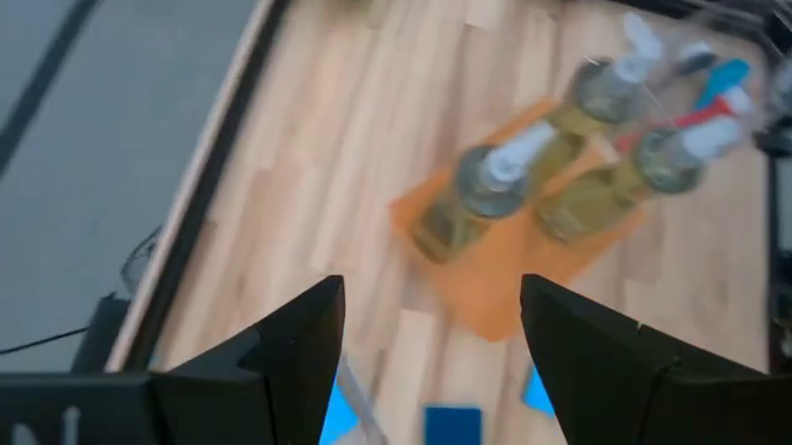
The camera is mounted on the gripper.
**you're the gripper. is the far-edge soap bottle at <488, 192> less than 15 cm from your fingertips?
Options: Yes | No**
No

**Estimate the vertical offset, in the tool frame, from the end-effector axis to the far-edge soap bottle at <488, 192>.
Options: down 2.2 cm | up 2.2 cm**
down 2.2 cm

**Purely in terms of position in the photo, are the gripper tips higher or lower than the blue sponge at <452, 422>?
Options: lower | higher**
higher

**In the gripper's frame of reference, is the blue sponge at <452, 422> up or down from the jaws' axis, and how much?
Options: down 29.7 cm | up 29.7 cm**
down 29.7 cm

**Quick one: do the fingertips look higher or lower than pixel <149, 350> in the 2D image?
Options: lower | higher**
higher

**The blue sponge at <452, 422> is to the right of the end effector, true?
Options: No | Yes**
Yes

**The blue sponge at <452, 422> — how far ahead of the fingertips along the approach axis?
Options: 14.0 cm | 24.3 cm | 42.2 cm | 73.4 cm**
24.3 cm

